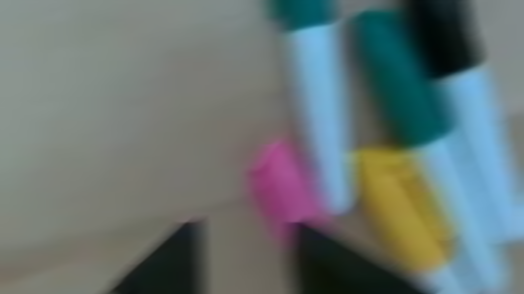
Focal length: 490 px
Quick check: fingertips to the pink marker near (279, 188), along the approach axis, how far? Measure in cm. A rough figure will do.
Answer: 3
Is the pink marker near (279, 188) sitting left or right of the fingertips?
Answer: right
